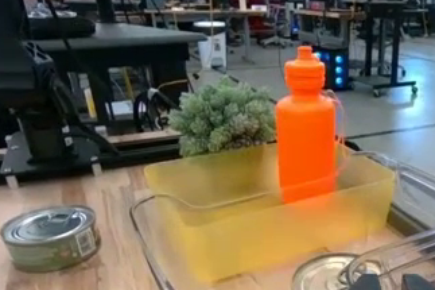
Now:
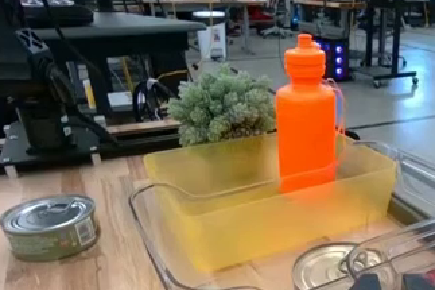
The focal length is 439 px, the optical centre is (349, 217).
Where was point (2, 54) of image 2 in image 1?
[7, 65]
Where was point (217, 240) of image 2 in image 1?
[217, 251]
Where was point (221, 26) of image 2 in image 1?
[222, 36]
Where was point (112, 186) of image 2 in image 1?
[113, 197]
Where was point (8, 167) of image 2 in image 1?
[9, 178]
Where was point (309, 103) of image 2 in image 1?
[308, 114]
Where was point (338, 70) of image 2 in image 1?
[338, 80]
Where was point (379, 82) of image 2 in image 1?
[378, 92]
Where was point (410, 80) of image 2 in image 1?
[409, 89]
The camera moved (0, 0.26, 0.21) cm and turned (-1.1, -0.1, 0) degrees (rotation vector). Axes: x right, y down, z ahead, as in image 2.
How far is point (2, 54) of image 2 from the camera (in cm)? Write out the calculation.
Match in image 1: (7, 65)
Lens distortion: too large to triangulate
Depth by eye ~ 55.5 cm
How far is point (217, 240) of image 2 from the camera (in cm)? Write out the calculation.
Match in image 1: (217, 251)
Lens distortion: small
Without the rotation = (217, 251) rotated by (1.1, 0.1, 0) degrees = (218, 243)
Shift in y = 243 - 240 = 3 px, too small to triangulate
Depth by eye ~ 41.7 cm
